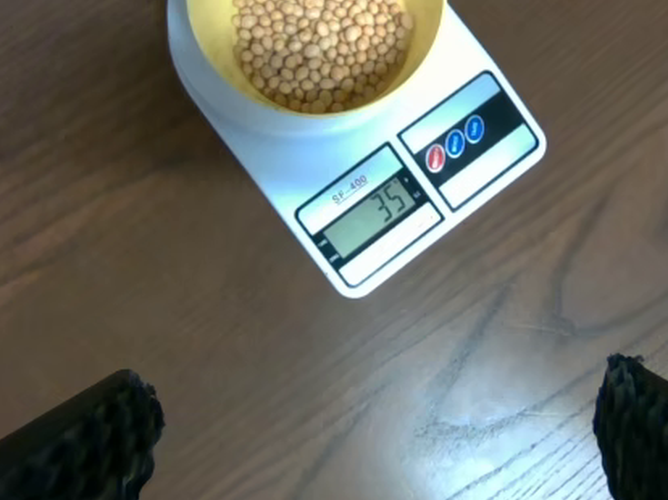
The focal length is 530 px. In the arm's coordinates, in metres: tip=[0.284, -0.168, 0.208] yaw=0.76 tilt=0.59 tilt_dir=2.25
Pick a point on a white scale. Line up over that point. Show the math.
White scale: pixel (371, 179)
Spot straight below the gripper: (355, 318)
Offset right in the picture ≈ 0.008 m
Offset up in the picture ≈ 0.079 m
Picture right, in the arm's axes = (cos(yaw), sin(yaw)) = (cos(0.76), sin(0.76)) = (0.725, 0.689)
Picture up, in the arm's axes = (-sin(yaw), cos(yaw)) = (-0.689, 0.725)
Move = offset right × picture right + offset up × picture up = 0.008 × (0.725, 0.689) + 0.079 × (-0.689, 0.725) = (-0.049, 0.063) m
Target = tip + move = (0.284, -0.168) + (-0.049, 0.063) = (0.235, -0.105) m
Length of the move = √((-0.049)² + 0.063²) = 0.080 m
Lined up to begin with (within 0.02 m)? 0.080 ≥ 0.02, so no
